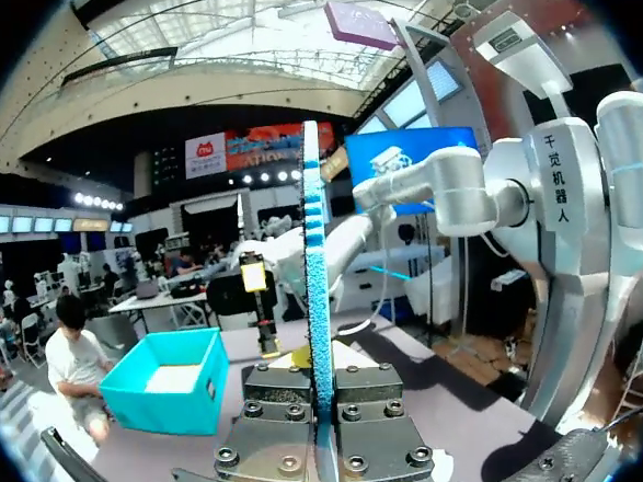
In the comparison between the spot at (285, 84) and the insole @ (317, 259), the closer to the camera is the insole @ (317, 259).
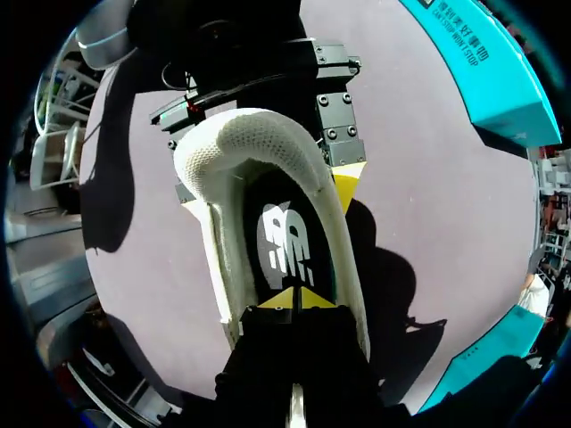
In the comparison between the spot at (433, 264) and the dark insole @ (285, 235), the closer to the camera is the dark insole @ (285, 235).
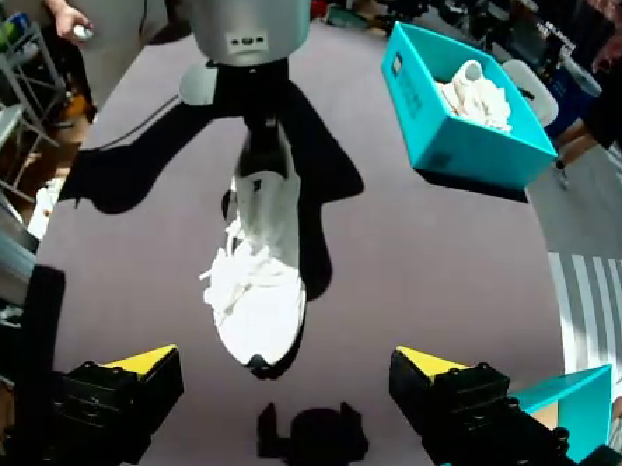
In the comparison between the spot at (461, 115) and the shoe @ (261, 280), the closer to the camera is the shoe @ (261, 280).
